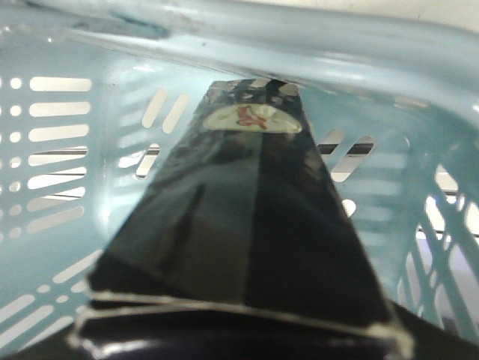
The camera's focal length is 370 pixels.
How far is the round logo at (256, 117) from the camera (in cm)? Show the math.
Physical size ≈ 2.9 cm
Edge pixels: (209, 115), (297, 120)
Size in pixels = √((297 − 209)² + (120 − 115)²) = 88 px
Distance = focal length × physical size ÷ size in pixels = 370 × 2.9 ÷ 88 = 12.2 cm
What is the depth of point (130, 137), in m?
0.274
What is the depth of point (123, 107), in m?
0.269
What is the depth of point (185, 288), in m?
0.063
